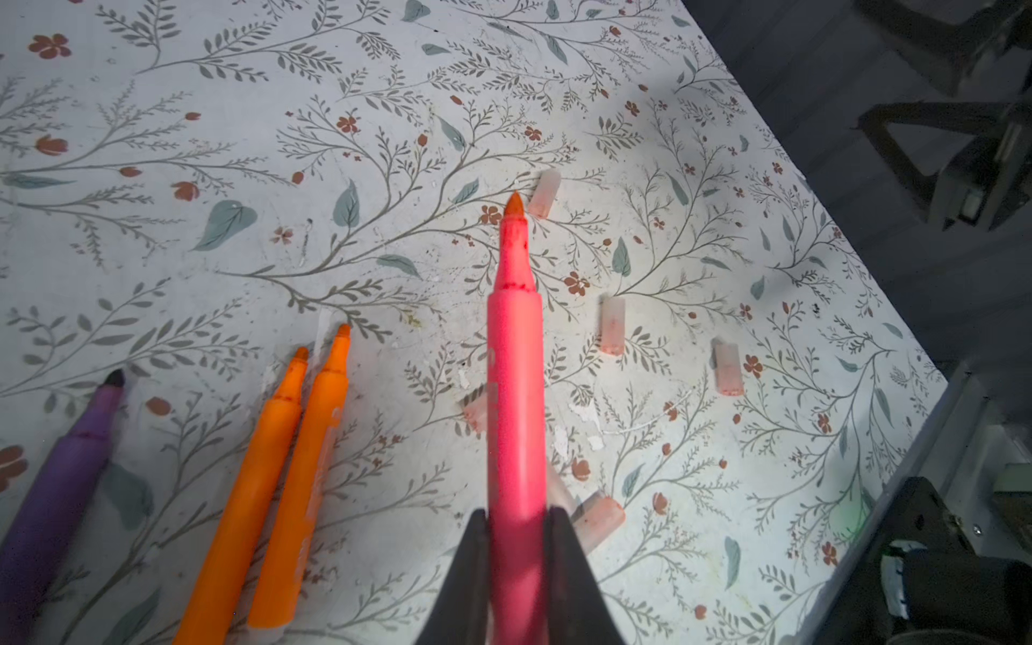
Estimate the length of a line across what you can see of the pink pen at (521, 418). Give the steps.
True span ≈ 1.4 cm
Endpoints: (488, 419), (544, 418)
Span in pixels = √((544 − 488)² + (419 − 418)²) = 56 px
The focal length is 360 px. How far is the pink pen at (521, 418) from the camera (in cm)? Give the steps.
Distance = focal length × true span / span in pixels = 360 × 1.4 / 56 = 9.0 cm
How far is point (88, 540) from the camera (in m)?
0.14
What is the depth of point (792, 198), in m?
0.40
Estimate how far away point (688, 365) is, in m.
0.27
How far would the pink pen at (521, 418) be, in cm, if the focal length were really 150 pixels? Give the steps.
Distance = focal length × true span / span in pixels = 150 × 1.4 / 56 = 3.8 cm
